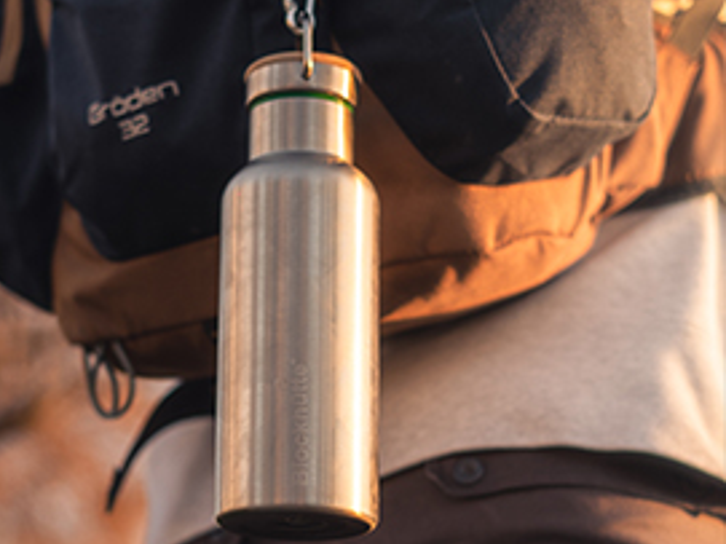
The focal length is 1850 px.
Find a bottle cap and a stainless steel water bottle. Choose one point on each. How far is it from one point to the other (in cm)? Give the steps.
Bottle cap: at (296, 81), depth ≈ 75.3 cm
Stainless steel water bottle: at (298, 312), depth ≈ 72.3 cm
Gap across the image ≈ 9.3 cm
Depth gap = 75.3 - 72.3 = 3.0 cm
Total distance = √(gap across the image² + depth gap²) = √(9.3² + 3.0²) = 9.8 cm
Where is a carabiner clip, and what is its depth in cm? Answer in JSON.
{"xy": [296, 12], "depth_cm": 82.0}
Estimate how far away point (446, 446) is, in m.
0.887
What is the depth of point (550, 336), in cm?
90.6
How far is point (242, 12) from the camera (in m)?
0.874
